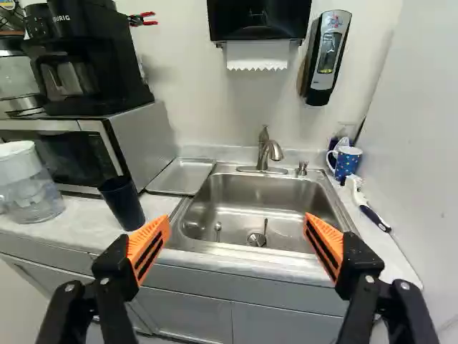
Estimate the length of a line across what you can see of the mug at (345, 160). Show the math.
Physical size ≈ 13.0 cm
Edge pixels: (339, 146), (352, 173)
Apparent size = √((352 - 339)² + (173 - 146)²) = 30 px
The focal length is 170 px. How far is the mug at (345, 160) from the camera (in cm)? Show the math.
Depth = focal length · physical size / apparent size = 170 · 13.0 / 30 = 73.7 cm
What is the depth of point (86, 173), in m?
0.608
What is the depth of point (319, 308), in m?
0.494
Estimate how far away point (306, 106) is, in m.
0.777
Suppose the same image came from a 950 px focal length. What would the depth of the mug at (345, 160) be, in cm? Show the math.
Depth = focal length · physical size / apparent size = 950 · 13.0 / 30 = 411.7 cm
